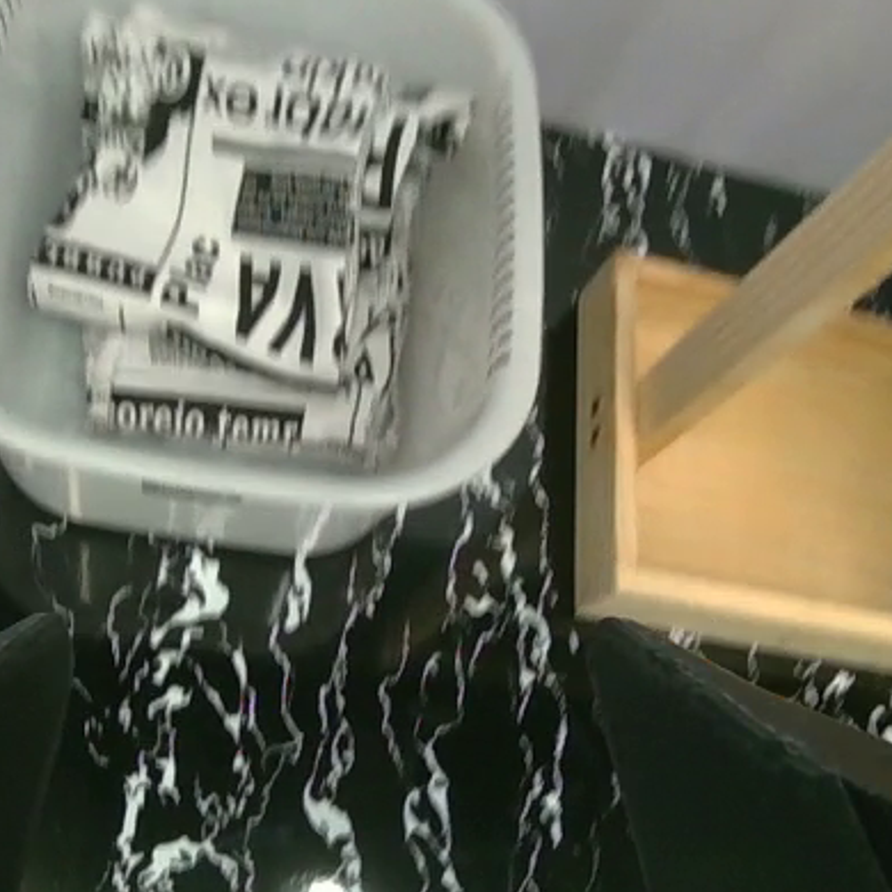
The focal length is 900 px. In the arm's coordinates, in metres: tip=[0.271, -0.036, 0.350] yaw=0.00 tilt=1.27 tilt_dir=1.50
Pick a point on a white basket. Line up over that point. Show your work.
White basket: at (506, 264)
Where the gripper would land: (192, 808)
Offset right in the image ≈ 0.122 m
Offset up in the image ≈ 0.246 m
Image right, in the arm's axes = (cos(yaw), sin(yaw)) = (cos(0.00), sin(0.00)) = (1.000, 0.000)
Image up, in the arm's axes = (-sin(yaw), cos(yaw)) = (0.000, 1.000)
Move = offset right · image right + offset up · image up = 0.122 · (1.000, 0.000) + 0.246 · (0.000, 1.000) = (0.122, 0.246) m
Goal = tip + move = (0.271, -0.036) + (0.122, 0.246) = (0.393, 0.210) m
Length of the move = √(0.122² + 0.246²) = 0.275 m
Lined up before the move (within 0.02 m)? 0.275 ≥ 0.02, so no
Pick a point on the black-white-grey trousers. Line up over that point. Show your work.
Black-white-grey trousers: at (234, 218)
Where the gripper would land: (192, 808)
Offset right in the image ≈ -0.007 m, after correcting for the viewing angle (in raw pixels, the point is right of the landing spot)
Offset up in the image ≈ 0.314 m
Image right, in the arm's axes = (cos(yaw), sin(yaw)) = (cos(0.00), sin(0.00)) = (1.000, 0.000)
Image up, in the arm's axes = (-sin(yaw), cos(yaw)) = (0.000, 1.000)
Move = offset right · image right + offset up · image up = -0.007 · (1.000, 0.000) + 0.314 · (0.000, 1.000) = (-0.007, 0.314) m
Goal = tip + move = (0.271, -0.036) + (-0.007, 0.314) = (0.264, 0.278) m
Length of the move = √((-0.007)² + 0.314²) = 0.314 m
Lined up before the move (within 0.02 m)? 0.314 ≥ 0.02, so no
